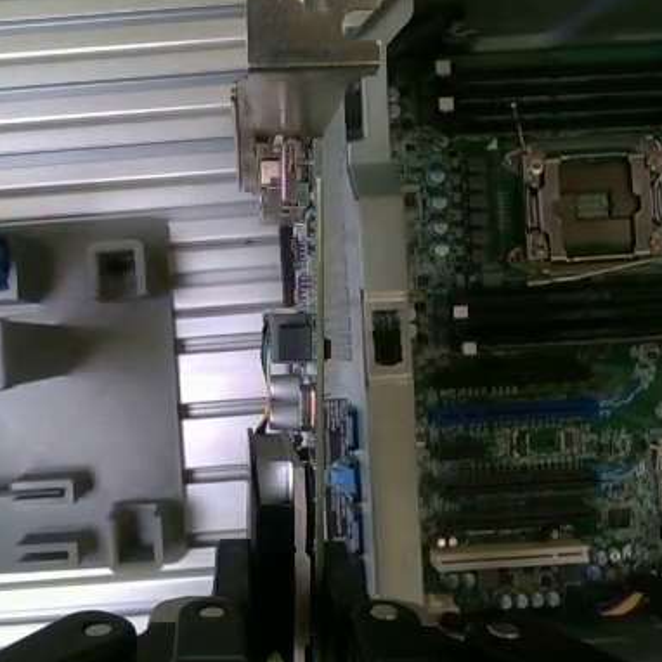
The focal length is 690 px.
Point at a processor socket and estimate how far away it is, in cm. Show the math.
Position in the image: (593, 196)
Opposite edges: (589, 140), (592, 272)
Apparent size = sqrt((592 - 589)**2 + (272 - 140)**2) = 132 px
Real size ~ 7.5 cm
Distance = focal length * real size / apparent size = 690 * 7.5 / 132 = 39.2 cm
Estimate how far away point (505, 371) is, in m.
0.390
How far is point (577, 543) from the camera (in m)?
0.383
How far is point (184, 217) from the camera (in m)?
0.410
